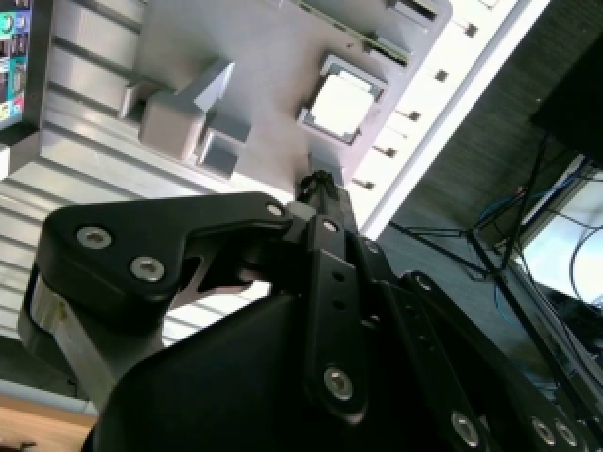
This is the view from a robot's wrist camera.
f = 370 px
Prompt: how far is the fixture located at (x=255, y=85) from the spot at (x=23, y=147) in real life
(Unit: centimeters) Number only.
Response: 20.8

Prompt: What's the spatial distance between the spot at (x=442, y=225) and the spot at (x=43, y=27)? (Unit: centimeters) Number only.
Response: 135.4

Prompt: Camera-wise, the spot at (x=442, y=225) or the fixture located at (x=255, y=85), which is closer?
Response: fixture located at (x=255, y=85)

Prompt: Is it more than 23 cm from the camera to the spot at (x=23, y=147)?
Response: yes

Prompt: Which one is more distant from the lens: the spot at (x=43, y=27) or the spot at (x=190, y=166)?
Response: spot at (x=190, y=166)

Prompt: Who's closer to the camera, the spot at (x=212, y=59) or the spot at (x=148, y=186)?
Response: spot at (x=212, y=59)

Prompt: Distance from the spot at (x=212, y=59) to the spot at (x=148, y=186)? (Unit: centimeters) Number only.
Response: 14.6

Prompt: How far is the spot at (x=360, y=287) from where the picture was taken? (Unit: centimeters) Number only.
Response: 11.2

